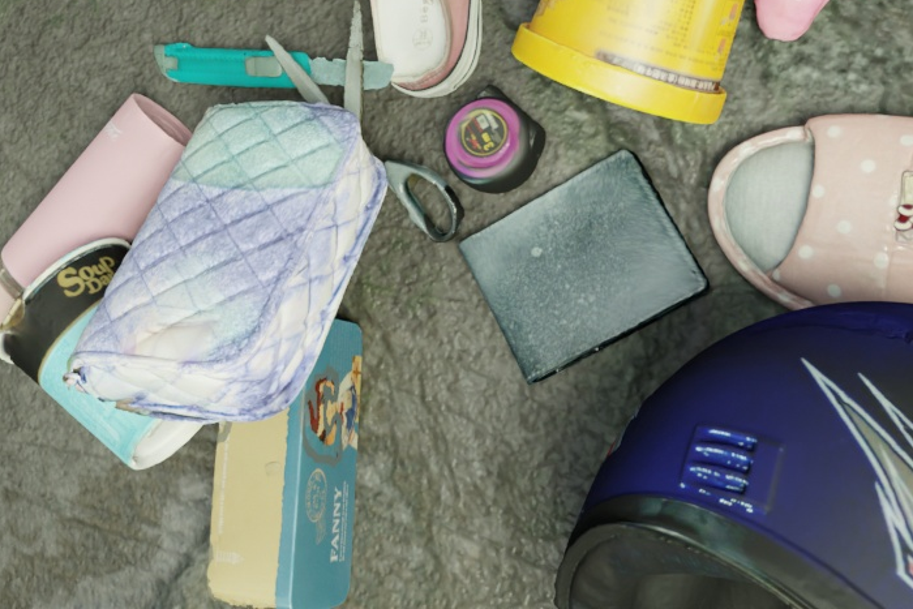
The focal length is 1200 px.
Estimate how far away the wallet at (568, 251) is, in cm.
69.8
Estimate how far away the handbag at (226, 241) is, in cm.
68.1
